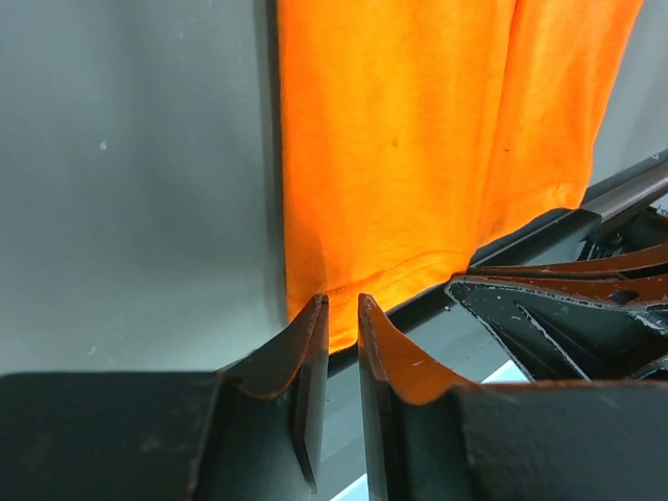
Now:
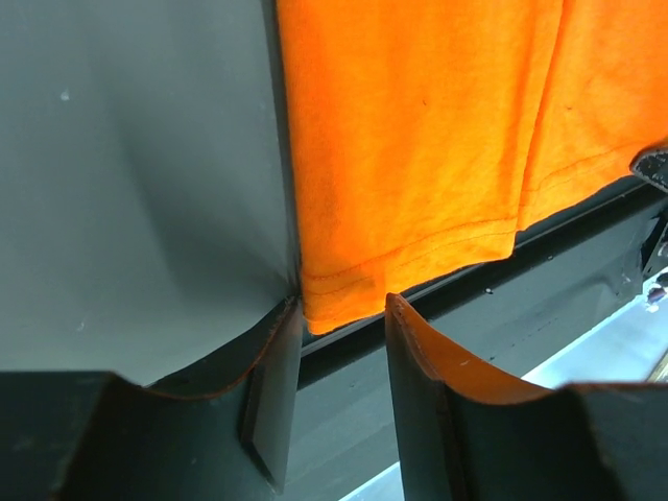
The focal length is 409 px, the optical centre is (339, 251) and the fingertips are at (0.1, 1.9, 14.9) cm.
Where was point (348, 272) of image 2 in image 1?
[333, 294]
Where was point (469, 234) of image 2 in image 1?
[432, 260]
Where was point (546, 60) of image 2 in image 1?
[494, 116]
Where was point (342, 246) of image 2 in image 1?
[329, 271]
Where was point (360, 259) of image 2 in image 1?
[345, 282]
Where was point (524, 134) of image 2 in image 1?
[480, 178]
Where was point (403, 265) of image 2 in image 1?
[383, 289]
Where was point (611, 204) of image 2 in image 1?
[547, 228]
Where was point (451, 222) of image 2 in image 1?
[420, 250]
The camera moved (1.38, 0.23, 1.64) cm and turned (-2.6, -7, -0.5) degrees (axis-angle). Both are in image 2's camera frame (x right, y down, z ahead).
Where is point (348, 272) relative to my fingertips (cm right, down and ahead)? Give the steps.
Match in image 1: (333, 294)
Lens distortion: small
With the camera's turn undone = (333, 294) rotated by (2.6, 7, 0.5) degrees = (383, 276)
Shift in x = 383 − 348 = 35 px
Pixels from centre = 383 − 339 = 44 px
Depth = (focal length × move right − pixels from centre × move ahead) / shift = (409 × 1.38 − 44 × 1.64) / 35 = (564.42 − 72.16) / 35 = 492.26 / 35 = 14.1 cm
Right of the camera = (x − centre x) × depth / focal length = (348 − 339) × 14.1 / 409 = 0.3 cm
Down from the camera = (y − centre y) × depth / focal length = (272 − 251) × 14.1 / 409 = 0.7 cm
Offset = (right, down, depth) − fingertips = (0.3, 0.7, 14.1) − (0.1, 1.9, 14.9) = (0.2, -1.2, -0.8) cm
Would closing now pinch that exact spot? maybe
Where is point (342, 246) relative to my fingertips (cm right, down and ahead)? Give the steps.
Match in image 1: (329, 271)
Lens distortion: small
With the camera's turn undone = (329, 271) rotated by (2.6, 7, 0.5) degrees = (379, 253)
Shift in x = 379 − 342 = 37 px
Pixels from centre = 379 − 339 = 40 px
Depth = (focal length × move right − pixels from centre × move ahead) / shift = (409 × 1.38 − 40 × 1.64) / 37 = (564.42 − 65.6) / 37 = 498.82 / 37 = 13.5 cm
Right of the camera = (x − centre x) × depth / focal length = (342 − 339) × 13.5 / 409 = 0.1 cm
Down from the camera = (y − centre y) × depth / focal length = (246 − 251) × 13.5 / 409 = -0.2 cm
Offset = (right, down, depth) − fingertips = (0.1, -0.2, 13.5) − (0.1, 1.9, 14.9) = (0.0, -2.1, -1.4) cm
Would closing now pinch that exact spot? no
